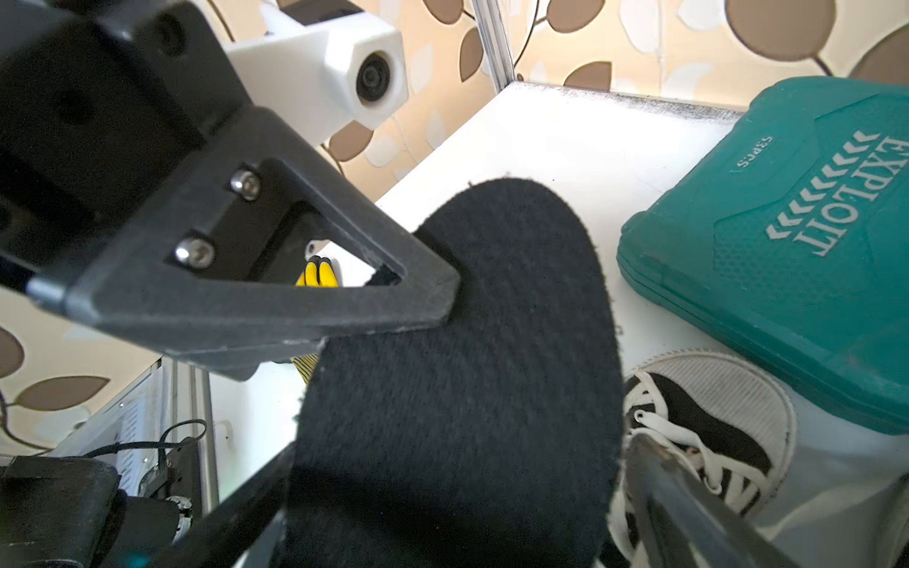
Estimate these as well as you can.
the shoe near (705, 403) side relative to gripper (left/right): right
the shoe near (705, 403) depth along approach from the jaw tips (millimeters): 90
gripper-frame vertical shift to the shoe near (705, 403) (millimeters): 71 down
